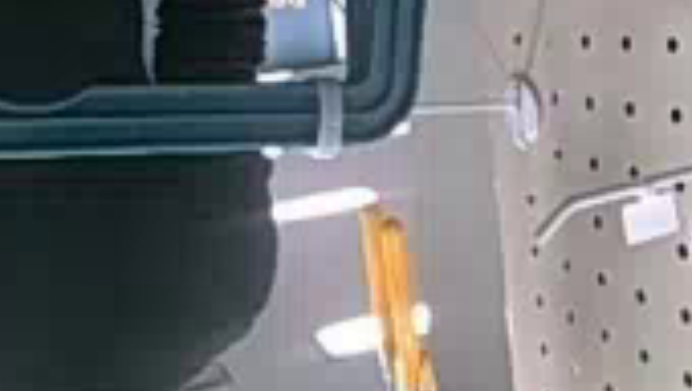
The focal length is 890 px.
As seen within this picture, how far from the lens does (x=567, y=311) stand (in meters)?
0.465

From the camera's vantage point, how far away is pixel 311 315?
3.658 m

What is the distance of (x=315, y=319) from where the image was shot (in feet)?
11.988

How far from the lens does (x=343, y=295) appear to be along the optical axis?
12.180ft

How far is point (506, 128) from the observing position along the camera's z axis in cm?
48.3

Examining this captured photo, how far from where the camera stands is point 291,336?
3.616m

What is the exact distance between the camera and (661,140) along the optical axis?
36.9 centimetres

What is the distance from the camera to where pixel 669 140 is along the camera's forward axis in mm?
365

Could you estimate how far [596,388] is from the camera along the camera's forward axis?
0.455 m
